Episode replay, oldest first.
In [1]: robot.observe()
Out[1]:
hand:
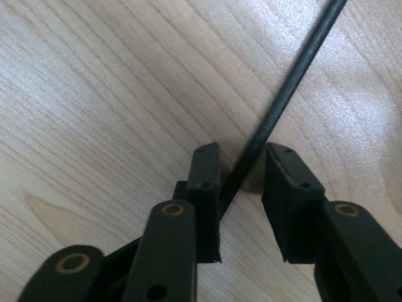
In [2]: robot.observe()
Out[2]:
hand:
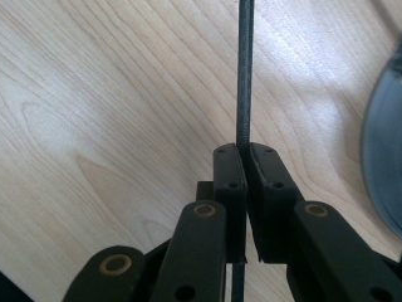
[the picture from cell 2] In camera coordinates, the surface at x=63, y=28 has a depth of six inches.
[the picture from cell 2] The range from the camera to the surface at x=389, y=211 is six inches.
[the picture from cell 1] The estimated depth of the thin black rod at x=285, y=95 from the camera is four inches.
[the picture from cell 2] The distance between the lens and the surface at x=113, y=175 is seven inches.
